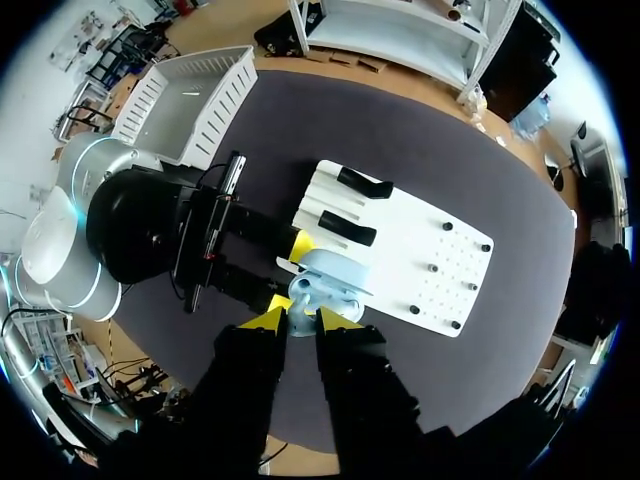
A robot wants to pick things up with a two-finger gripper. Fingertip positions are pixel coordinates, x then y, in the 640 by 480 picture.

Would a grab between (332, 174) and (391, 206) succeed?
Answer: Yes

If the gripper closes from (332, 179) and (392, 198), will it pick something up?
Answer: Yes

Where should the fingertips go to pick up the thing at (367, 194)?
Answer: [[357, 201], [369, 173]]

